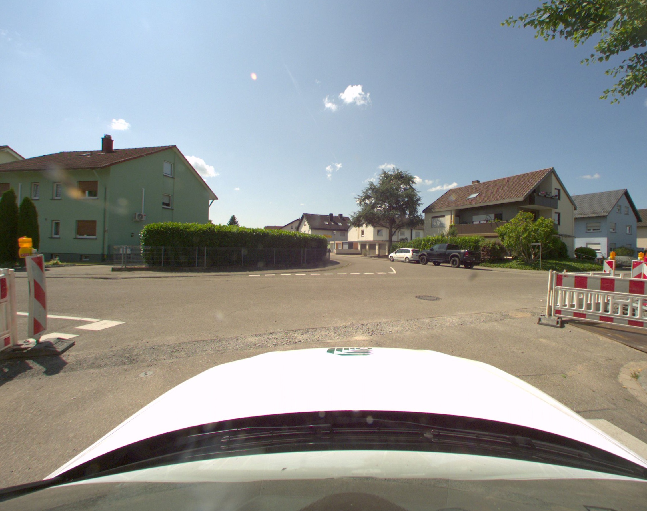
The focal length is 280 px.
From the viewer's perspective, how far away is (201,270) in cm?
1531

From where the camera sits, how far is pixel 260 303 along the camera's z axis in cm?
688

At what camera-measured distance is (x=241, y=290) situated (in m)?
8.62

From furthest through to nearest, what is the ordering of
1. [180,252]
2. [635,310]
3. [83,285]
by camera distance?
[180,252] > [83,285] > [635,310]

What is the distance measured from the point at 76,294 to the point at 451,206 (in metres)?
35.4

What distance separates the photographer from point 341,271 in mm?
16914

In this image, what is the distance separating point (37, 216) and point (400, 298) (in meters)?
18.4

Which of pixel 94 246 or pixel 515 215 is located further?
pixel 515 215

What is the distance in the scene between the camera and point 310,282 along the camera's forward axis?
1079 cm

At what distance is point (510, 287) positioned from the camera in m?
9.96

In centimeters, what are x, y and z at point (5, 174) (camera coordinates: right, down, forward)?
(-2365, -606, 2252)

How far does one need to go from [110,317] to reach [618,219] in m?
54.4

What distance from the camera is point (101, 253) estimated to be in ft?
66.0

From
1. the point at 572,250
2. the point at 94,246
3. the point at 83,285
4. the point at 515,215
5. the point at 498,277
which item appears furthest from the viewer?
the point at 572,250

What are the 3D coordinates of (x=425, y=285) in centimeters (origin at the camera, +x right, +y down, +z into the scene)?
(377, 109, 993)

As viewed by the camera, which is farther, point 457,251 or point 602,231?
point 602,231

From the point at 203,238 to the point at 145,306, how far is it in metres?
9.53

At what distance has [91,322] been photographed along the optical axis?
539 centimetres

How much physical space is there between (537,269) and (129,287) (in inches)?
1022

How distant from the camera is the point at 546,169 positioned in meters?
28.5

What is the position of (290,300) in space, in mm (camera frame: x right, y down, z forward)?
(-806, 1142, 7327)

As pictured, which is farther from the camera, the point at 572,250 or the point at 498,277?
the point at 572,250

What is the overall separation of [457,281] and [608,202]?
43019 mm
